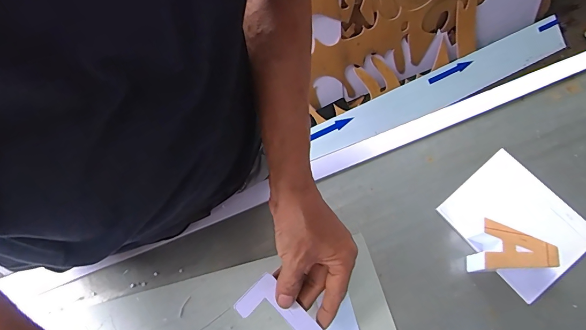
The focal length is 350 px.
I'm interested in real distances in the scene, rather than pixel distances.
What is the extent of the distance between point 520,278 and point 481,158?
0.16m

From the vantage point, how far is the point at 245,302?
35.1 centimetres

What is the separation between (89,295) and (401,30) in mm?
1266

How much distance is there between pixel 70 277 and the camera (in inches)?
16.16

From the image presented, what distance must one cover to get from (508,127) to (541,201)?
0.370 ft

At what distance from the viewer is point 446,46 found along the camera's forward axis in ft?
4.56

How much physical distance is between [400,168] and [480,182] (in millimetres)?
104

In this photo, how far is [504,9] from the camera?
135.2cm

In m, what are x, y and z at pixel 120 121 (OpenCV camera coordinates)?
(-0.114, -0.029, 0.230)

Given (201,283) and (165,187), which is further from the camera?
(201,283)

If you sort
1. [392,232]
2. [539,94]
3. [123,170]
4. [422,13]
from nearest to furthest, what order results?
[123,170], [392,232], [539,94], [422,13]

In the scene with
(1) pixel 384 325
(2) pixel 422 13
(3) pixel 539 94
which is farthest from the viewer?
(2) pixel 422 13

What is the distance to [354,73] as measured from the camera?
51.41 inches

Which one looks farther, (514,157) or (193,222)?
(514,157)

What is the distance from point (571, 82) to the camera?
0.54 m

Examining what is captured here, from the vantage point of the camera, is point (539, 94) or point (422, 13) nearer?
point (539, 94)

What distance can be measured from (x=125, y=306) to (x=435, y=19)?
1.37m

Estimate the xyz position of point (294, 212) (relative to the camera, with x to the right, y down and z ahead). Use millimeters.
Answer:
(2, 42, 310)

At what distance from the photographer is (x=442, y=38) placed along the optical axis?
1365 mm

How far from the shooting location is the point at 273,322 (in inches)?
15.50

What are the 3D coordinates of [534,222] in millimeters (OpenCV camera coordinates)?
(309, 73, 444)

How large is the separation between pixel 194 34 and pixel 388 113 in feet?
3.92

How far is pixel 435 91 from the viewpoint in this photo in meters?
1.41
